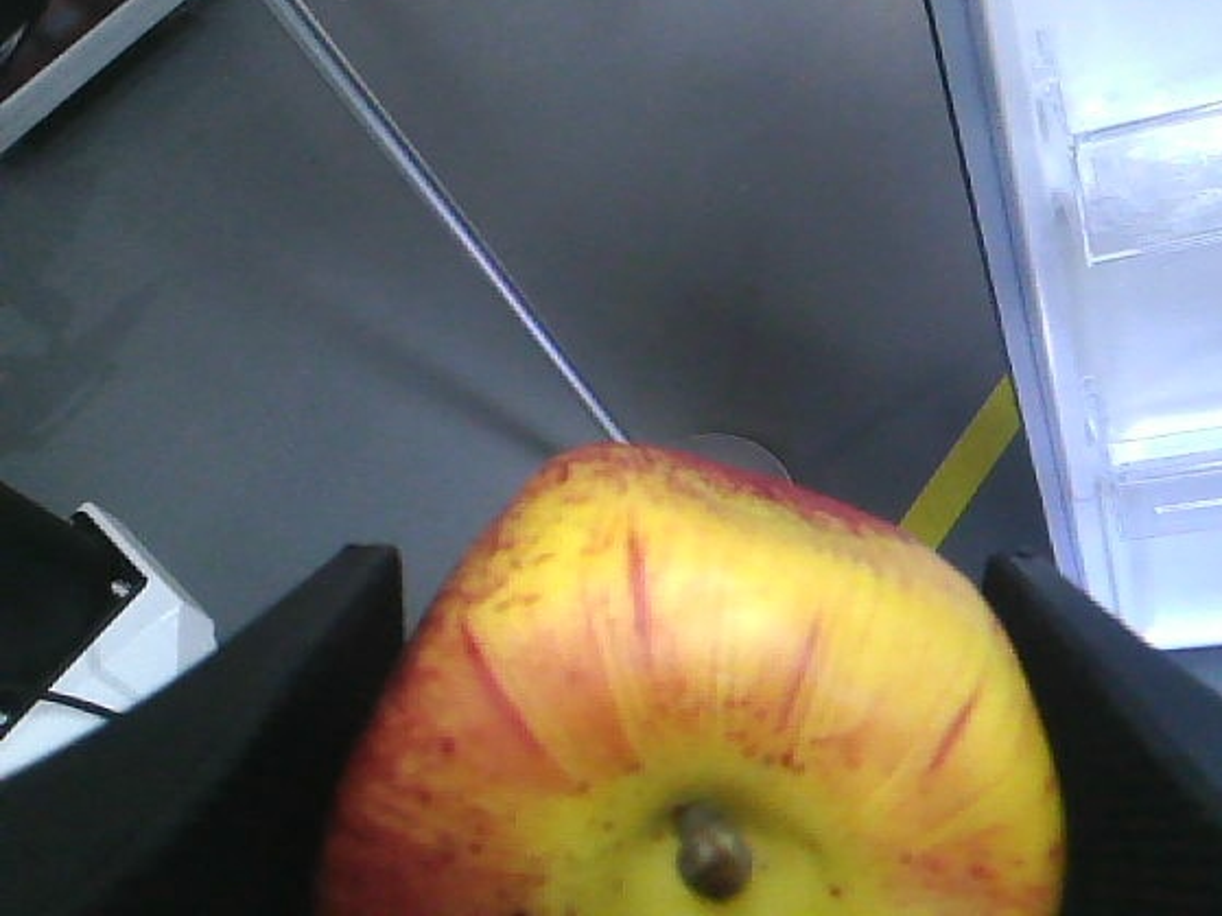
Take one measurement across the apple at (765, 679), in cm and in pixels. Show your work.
Real size ≈ 5.6 cm
Endpoints: (392, 679), (1021, 679)
Apparent size = 1021 - 392 = 629 px
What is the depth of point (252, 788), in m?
0.08
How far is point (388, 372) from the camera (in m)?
1.77
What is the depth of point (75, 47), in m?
2.71
